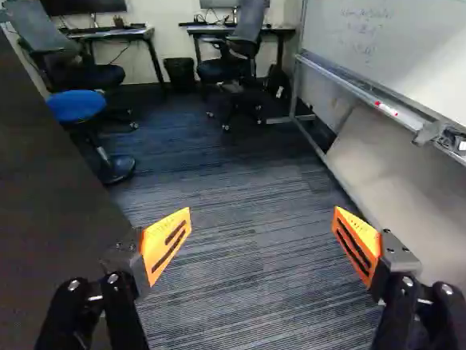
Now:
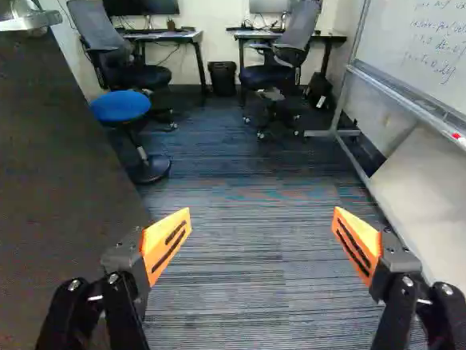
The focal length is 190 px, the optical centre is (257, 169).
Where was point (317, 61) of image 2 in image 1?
[273, 54]
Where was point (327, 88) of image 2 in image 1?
[285, 79]
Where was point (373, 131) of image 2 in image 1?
[326, 113]
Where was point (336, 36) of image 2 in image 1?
[285, 29]
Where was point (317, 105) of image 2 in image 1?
[277, 96]
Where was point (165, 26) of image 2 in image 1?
[113, 24]
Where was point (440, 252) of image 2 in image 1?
[383, 204]
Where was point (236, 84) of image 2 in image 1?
[196, 80]
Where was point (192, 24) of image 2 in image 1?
[142, 20]
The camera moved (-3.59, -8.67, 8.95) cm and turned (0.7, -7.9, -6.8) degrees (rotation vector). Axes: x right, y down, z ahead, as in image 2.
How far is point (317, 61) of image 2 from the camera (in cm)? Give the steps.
In image 1: (273, 54)
Lens distortion: small
With the camera's turn undone = (273, 54) rotated by (-0.7, 7.9, 6.8) degrees = (313, 58)
Parallax in x = 313 − 317 = -4 px, too small to triangulate
Depth ≈ 257.8 cm
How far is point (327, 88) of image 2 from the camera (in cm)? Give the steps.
In image 1: (285, 79)
Lens distortion: small
With the camera's turn undone = (285, 79) rotated by (-0.7, 7.9, 6.8) degrees = (323, 84)
Parallax in x = 323 − 327 = -4 px, too small to triangulate
Depth ≈ 224.3 cm
